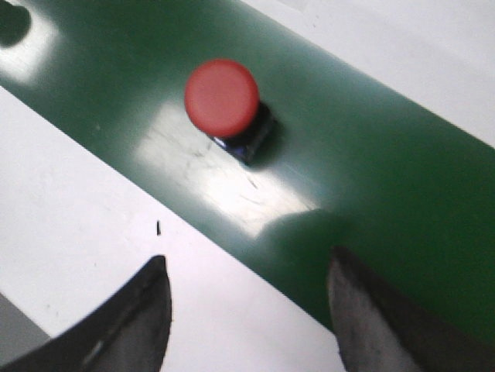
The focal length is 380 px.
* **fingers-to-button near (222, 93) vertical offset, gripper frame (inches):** up by 1.9
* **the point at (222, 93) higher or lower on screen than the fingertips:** higher
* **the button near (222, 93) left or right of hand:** left
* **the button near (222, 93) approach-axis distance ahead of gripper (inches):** 2.0
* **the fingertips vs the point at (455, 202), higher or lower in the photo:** lower
